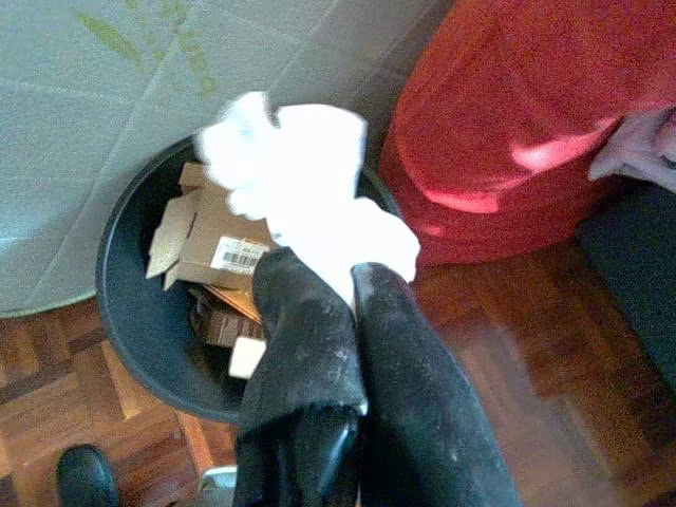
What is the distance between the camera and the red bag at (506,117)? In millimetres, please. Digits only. 328
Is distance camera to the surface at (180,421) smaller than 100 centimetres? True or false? true
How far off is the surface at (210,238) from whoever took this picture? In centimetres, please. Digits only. 48.0
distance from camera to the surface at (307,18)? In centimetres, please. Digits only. 37.3
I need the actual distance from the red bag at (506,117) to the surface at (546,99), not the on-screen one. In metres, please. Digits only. 0.041
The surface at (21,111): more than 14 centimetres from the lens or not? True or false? true
